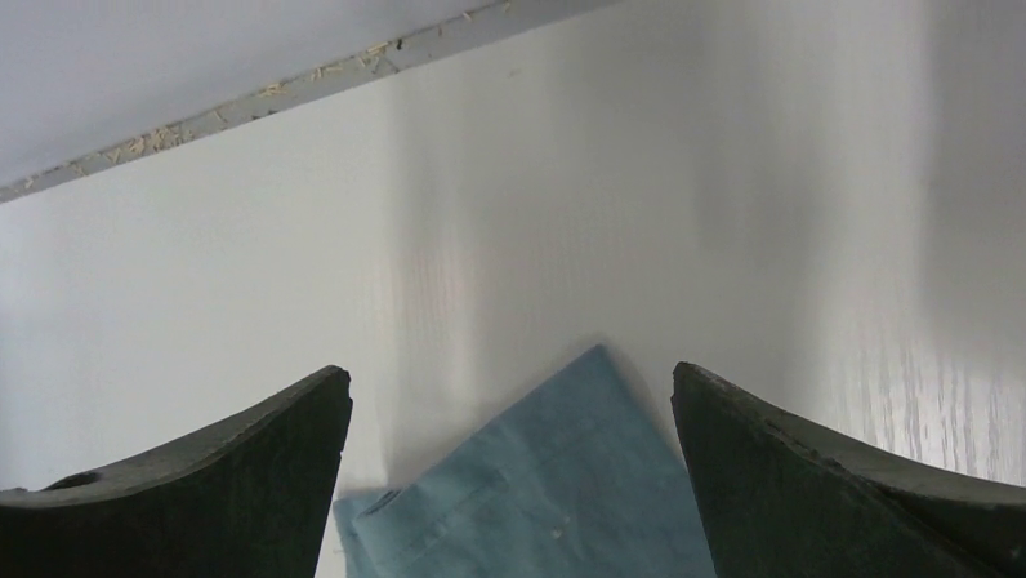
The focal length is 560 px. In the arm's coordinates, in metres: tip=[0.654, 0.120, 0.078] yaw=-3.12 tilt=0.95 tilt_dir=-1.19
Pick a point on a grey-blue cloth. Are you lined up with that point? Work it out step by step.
Grey-blue cloth: pixel (543, 528)
Going straight down, the gripper lands at: (578, 357)
Offset right in the picture ≈ -0.014 m
Offset up in the picture ≈ -0.066 m
Picture right, in the arm's axes = (cos(yaw), sin(yaw)) = (cos(-3.12), sin(-3.12)) = (-1.000, -0.022)
Picture up, in the arm's axes = (-sin(yaw), cos(yaw)) = (0.022, -1.000)
Move = offset right × picture right + offset up × picture up = -0.014 × (-1.000, -0.022) + (-0.066) × (0.022, -1.000) = (0.013, 0.066) m
Target = tip + move = (0.654, 0.120) + (0.013, 0.066) = (0.667, 0.186) m
Length of the move = √(0.013² + 0.066²) = 0.067 m
Lined up (within 0.02 m)? 0.067 ≥ 0.02, so no
